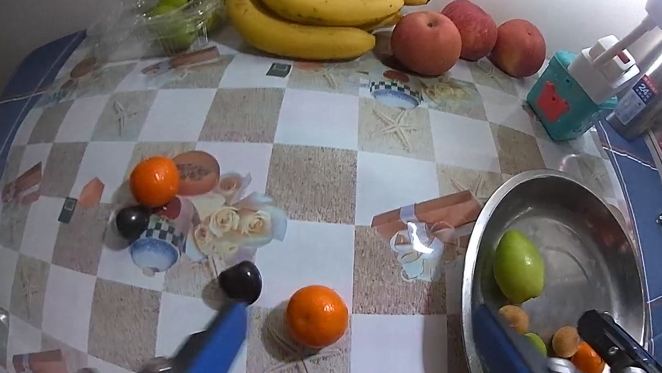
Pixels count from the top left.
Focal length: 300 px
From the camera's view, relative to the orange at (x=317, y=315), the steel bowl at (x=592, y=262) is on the right.
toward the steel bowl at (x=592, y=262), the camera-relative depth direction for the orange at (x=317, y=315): farther
